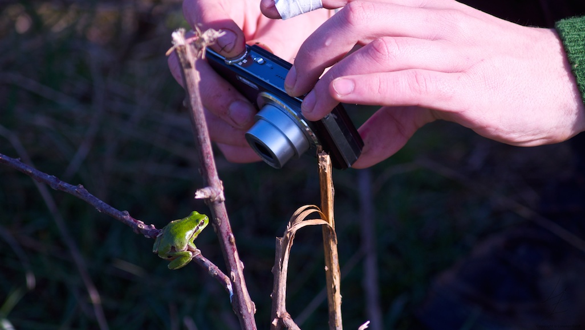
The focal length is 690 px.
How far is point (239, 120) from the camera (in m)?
0.415
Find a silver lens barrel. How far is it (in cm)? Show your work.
Pixel: (278, 132)
Edge pixels: (260, 94), (291, 157)
Span in the image = sqrt((291 - 260)^2 + (157 - 94)^2) = 70 px
Actual span: about 3.7 cm
Depth = focal length * actual span / span in the image = 690 * 3.7 / 70 = 36.5 cm
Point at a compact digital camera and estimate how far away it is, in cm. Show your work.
Pixel: (284, 112)
Edge pixels: (207, 49), (347, 167)
Span in the image = sqrt((347 - 207)^2 + (167 - 49)^2) = 183 px
Actual span: about 9.8 cm
Depth = focal length * actual span / span in the image = 690 * 9.8 / 183 = 37.0 cm
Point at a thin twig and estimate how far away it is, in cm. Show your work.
Pixel: (330, 242)
Edge pixels: (321, 151), (337, 328)
Span in the image = sqrt((337 - 321)^2 + (328 - 151)^2) = 178 px
Actual span: about 8.0 cm
Depth = focal length * actual span / span in the image = 690 * 8.0 / 178 = 31.0 cm
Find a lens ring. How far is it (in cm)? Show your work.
Pixel: (289, 113)
Edge pixels: (260, 92), (320, 143)
Span in the image = sqrt((320 - 260)^2 + (143 - 92)^2) = 79 px
Actual span: about 4.2 cm
Depth = focal length * actual span / span in the image = 690 * 4.2 / 79 = 36.7 cm
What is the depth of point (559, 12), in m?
0.486
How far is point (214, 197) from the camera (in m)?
0.263
